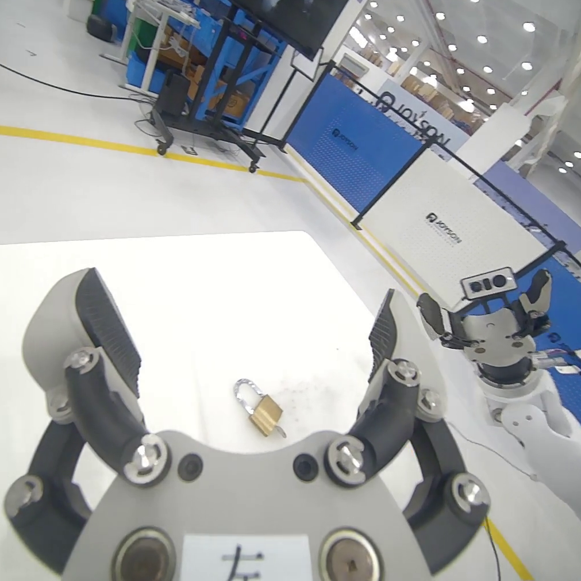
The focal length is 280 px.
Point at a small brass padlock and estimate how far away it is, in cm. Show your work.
Pixel: (265, 417)
Opposite edges: (236, 382), (286, 437)
Span in pixels = √((286 − 236)² + (437 − 382)²) = 74 px
Physical span ≈ 10.0 cm
Depth = focal length × physical span / span in pixels = 280 × 10.0 / 74 = 37.8 cm
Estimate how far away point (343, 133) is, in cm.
308.0
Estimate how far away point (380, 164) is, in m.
2.899
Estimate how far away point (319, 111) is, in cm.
320.7
